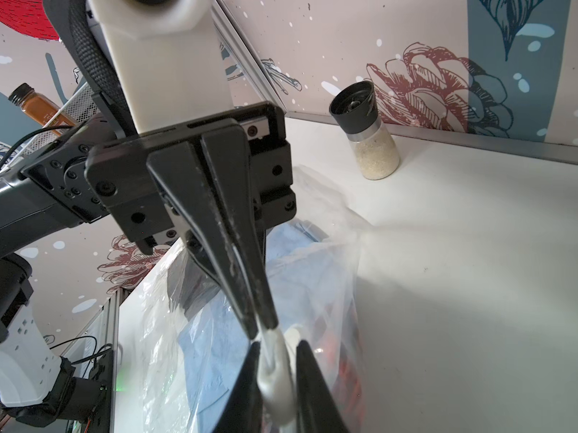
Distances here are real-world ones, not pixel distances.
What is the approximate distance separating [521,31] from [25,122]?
2.885 feet

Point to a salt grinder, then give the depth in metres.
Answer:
(371, 138), 0.349 metres

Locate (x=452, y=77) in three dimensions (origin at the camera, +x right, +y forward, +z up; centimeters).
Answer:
(23.2, 36.1, 18.6)

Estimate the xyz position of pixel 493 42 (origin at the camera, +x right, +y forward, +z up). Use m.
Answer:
(0.243, 0.304, 0.194)

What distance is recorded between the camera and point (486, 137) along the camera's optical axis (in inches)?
14.28

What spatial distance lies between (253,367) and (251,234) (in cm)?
4.1

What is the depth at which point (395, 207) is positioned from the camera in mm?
356

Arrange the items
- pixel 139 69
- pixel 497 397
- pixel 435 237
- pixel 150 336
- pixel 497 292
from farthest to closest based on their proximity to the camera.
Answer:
pixel 150 336, pixel 435 237, pixel 497 292, pixel 497 397, pixel 139 69

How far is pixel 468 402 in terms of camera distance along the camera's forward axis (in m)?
0.217

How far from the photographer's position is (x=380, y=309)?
11.55 inches

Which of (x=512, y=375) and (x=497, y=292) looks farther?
(x=497, y=292)

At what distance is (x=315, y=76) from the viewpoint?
561 millimetres

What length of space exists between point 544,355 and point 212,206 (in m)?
0.286

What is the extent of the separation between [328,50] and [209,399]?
592 millimetres

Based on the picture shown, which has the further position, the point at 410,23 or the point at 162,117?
the point at 410,23

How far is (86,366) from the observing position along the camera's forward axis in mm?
544

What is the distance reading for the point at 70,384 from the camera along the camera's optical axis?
41.9 centimetres

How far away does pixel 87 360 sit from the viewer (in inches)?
20.97
